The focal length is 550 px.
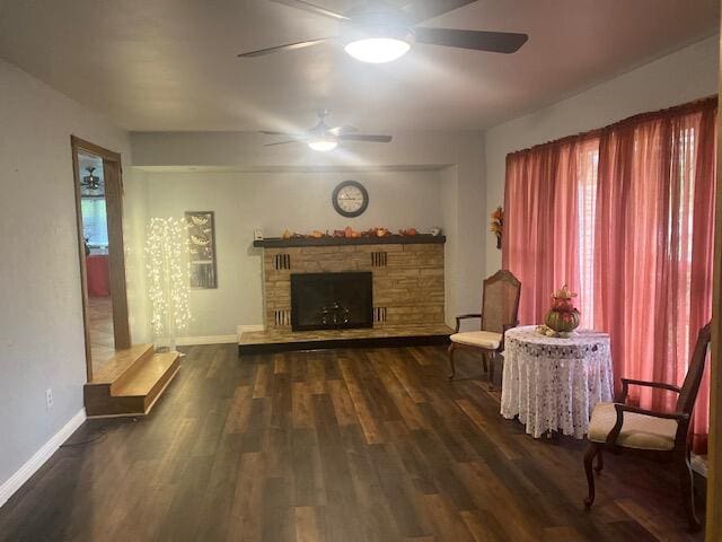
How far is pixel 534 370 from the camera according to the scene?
3.82m

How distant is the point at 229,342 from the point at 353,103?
381 cm

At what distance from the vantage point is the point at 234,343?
716cm

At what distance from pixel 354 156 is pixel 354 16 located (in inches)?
179

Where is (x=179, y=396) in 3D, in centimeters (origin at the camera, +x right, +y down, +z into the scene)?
(-167, 116, 503)

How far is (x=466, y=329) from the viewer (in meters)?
6.68

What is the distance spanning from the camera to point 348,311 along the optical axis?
23.4ft

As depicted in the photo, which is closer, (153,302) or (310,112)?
(310,112)

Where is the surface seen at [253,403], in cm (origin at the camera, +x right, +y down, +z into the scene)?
(-94, 116, 477)

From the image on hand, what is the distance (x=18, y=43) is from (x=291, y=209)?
4.31 meters

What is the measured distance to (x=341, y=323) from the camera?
712 centimetres

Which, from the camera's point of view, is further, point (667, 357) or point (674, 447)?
point (667, 357)

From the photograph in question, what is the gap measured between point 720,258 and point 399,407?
12.4 ft

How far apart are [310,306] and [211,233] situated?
5.21ft

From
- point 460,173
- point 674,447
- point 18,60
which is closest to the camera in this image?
point 674,447

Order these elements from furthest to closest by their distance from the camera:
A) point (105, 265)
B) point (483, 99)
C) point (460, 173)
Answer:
point (105, 265), point (460, 173), point (483, 99)

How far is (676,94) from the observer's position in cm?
342

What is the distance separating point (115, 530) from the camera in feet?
9.24

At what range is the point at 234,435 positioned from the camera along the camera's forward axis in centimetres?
405

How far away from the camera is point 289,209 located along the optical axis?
7172 mm

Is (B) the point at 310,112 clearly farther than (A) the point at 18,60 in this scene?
Yes

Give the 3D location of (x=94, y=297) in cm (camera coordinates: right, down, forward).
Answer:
(-490, 49, 1003)

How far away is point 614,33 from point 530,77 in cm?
97
